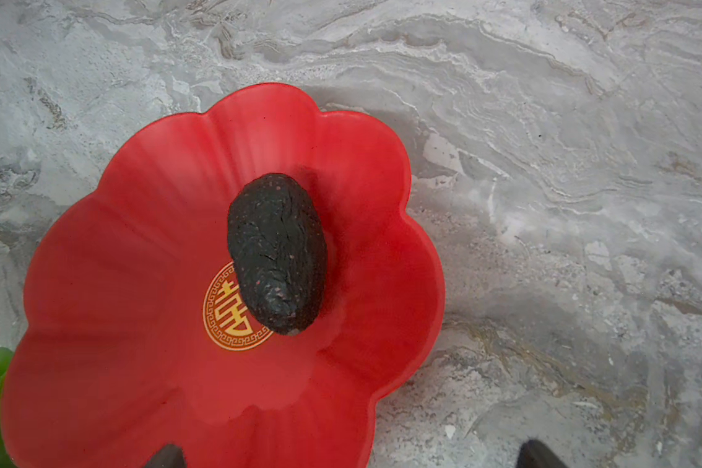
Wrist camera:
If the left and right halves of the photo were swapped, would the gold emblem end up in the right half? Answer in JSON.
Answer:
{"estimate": "yes"}
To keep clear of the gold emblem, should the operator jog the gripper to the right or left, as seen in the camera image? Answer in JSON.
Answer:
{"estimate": "right"}
